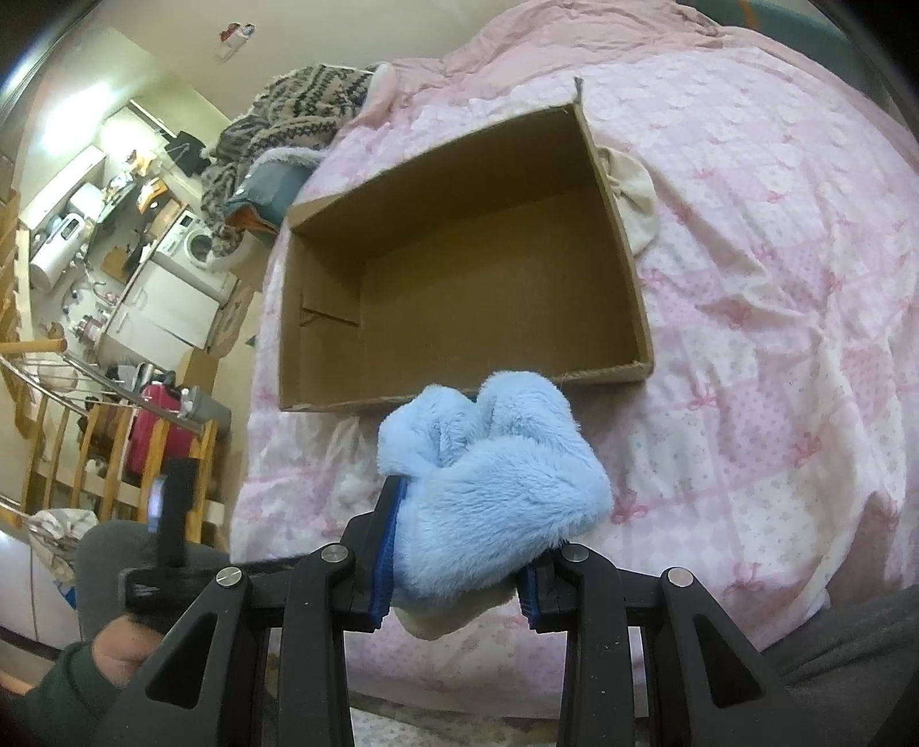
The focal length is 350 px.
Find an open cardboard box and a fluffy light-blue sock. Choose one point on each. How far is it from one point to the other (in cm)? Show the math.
Open cardboard box: at (469, 316), depth: about 30.8 cm
Fluffy light-blue sock: at (493, 483), depth: about 8.6 cm
Gap across the image: about 9.4 cm
Depth gap = 30.8 - 8.6 = 22.2 cm
Distance = sqrt(gap across the image^2 + depth gap^2) = sqrt(9.4^2 + 22.2^2) = 24.1 cm
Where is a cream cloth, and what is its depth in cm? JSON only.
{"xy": [631, 201], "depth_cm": 27.3}
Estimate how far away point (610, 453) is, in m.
0.217
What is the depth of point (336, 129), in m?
0.648
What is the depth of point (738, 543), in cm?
14.6
